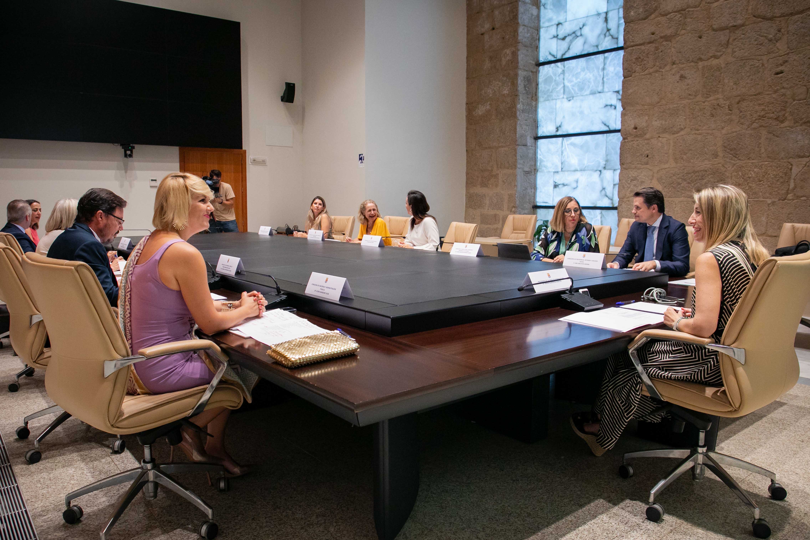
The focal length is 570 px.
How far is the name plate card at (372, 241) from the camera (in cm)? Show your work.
Opposite edges: (361, 241), (384, 243)
True size across the line of sight ≈ 20.0 cm
Size in the image = √((384 - 361)² + (243 - 241)²) = 23 px
Distance from the camera = focal length × true size / size in the image = 570 × 20.0 / 23 = 495.7 cm
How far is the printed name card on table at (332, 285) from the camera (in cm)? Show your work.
Opposite edges: (306, 286), (353, 296)
True size across the line of sight ≈ 19.3 cm
Size in the image = √((353 - 306)² + (296 - 286)²) = 48 px
Distance from the camera = focal length × true size / size in the image = 570 × 19.3 / 48 = 229.2 cm
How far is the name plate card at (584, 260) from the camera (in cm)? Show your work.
Opposite edges: (563, 259), (605, 262)
True size across the line of sight ≈ 24.6 cm
Size in the image = √((605 - 563)² + (262 - 259)²) = 42 px
Distance from the camera = focal length × true size / size in the image = 570 × 24.6 / 42 = 333.9 cm
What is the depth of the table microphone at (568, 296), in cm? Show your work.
Opposite edges: (529, 283), (598, 308)
True size across the line of sight ≈ 31.5 cm
Size in the image = √((598 - 529)² + (308 - 283)²) = 73 px
Distance from the camera = focal length × true size / size in the image = 570 × 31.5 / 73 = 246.0 cm
